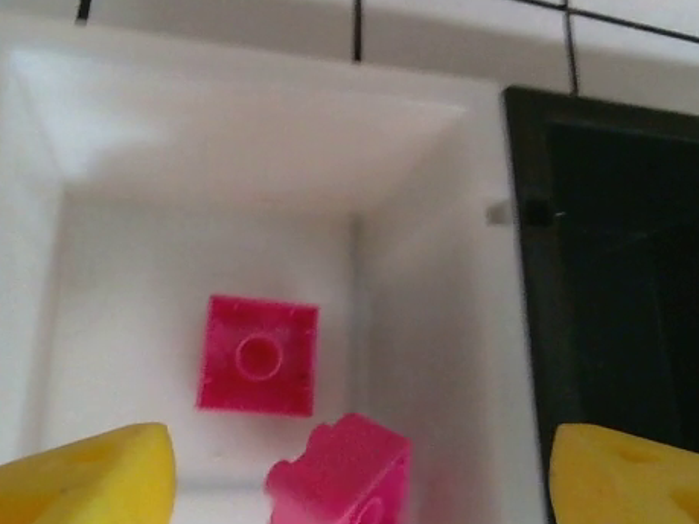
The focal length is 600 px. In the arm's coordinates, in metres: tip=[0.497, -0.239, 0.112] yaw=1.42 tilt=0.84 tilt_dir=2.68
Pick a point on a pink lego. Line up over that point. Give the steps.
Pink lego: at (340, 497)
Where the gripper would land: (256, 446)
Offset right in the image ≈ 0.012 m
Offset up in the image ≈ -0.011 m
Image right, in the arm's axes = (cos(yaw), sin(yaw)) = (cos(1.42), sin(1.42)) = (0.150, 0.989)
Image up, in the arm's axes = (-sin(yaw), cos(yaw)) = (-0.989, 0.150)
Move = offset right * image right + offset up * image up = 0.012 * (0.150, 0.989) + (-0.011) * (-0.989, 0.150) = (0.013, 0.010) m
Goal = tip + move = (0.497, -0.239) + (0.013, 0.010) = (0.510, -0.229) m
Length of the move = sqrt(0.013^2 + 0.010^2) = 0.016 m
Lined up before moving (within 0.02 m)? 0.016 < 0.02, so yes
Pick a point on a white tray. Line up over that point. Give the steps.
White tray: at (122, 177)
Where the gripper would land: (256, 446)
Offset right in the image ≈ -0.046 m
Offset up in the image ≈ 0.075 m
Image right, in the arm's axes = (cos(yaw), sin(yaw)) = (cos(1.42), sin(1.42)) = (0.150, 0.989)
Image up, in the arm's axes = (-sin(yaw), cos(yaw)) = (-0.989, 0.150)
Move = offset right * image right + offset up * image up = -0.046 * (0.150, 0.989) + 0.075 * (-0.989, 0.150) = (-0.081, -0.034) m
Goal = tip + move = (0.497, -0.239) + (-0.081, -0.034) = (0.416, -0.273) m
Length of the move = sqrt((-0.081)^2 + (-0.034)^2) = 0.088 m
Lined up before moving (within 0.02 m)? 0.088 >= 0.02, so no
